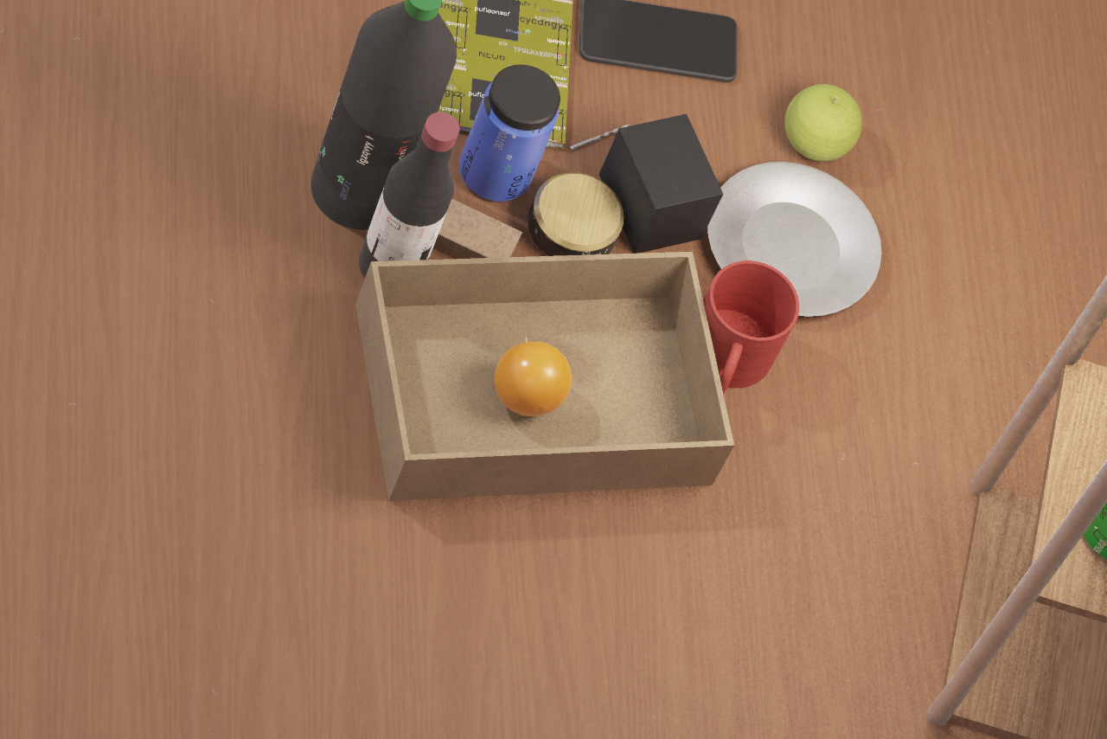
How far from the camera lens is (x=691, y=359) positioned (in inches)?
146.81

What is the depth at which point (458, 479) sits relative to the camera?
3.605 m

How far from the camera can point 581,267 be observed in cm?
371.1

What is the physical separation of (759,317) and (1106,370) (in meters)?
0.370

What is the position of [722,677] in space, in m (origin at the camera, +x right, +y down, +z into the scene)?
(0.148, 0.269, 3.606)

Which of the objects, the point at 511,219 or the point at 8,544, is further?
the point at 511,219

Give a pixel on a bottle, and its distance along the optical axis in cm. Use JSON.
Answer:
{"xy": [413, 198], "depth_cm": 360.0}

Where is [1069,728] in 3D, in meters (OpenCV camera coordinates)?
(0.457, 0.318, 3.648)

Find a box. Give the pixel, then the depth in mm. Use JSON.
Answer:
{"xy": [475, 234], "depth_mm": 3746}

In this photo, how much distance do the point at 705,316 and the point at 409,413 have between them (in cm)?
28.1

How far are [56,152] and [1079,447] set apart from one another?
0.958 metres

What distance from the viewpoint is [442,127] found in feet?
11.633

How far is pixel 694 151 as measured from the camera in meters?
3.780

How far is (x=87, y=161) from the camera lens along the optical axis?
3722mm

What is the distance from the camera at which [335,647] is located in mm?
3534

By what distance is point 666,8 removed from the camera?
12.947 ft

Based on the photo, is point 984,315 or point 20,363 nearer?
point 20,363

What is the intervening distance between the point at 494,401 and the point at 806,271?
1.133ft
